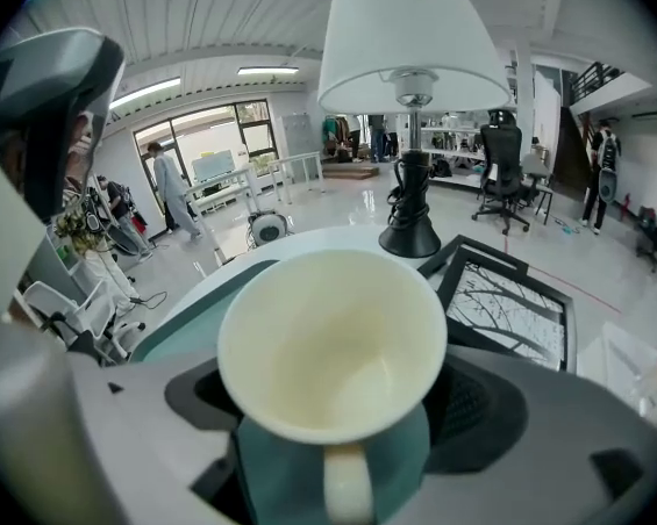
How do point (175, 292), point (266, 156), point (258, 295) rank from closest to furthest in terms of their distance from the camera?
point (258, 295)
point (175, 292)
point (266, 156)

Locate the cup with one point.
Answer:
[328,339]

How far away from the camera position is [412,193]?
0.22 meters

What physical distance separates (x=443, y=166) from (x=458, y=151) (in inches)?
15.19

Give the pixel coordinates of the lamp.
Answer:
(413, 33)

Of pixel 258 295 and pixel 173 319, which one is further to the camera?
pixel 173 319

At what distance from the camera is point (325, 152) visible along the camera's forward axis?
4696 millimetres

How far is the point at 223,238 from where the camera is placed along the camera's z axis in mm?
2294

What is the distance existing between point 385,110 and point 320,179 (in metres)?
3.27

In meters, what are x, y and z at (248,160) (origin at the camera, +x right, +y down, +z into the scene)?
(-2.009, -2.533, 3.795)

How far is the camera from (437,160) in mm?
2500

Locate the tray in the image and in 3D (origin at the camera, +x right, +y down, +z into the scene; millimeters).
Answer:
(176, 321), at (-193, 76, 177)

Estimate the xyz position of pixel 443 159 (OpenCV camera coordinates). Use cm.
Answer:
(198.6, -177.0, 244.1)

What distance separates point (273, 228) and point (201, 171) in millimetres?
1132

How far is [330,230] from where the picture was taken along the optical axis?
34.5cm

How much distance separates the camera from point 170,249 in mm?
2396

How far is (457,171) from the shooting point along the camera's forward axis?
2559 mm

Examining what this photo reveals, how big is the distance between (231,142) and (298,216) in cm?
340.5

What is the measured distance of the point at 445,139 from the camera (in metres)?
2.31

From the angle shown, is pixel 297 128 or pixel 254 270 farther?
pixel 297 128
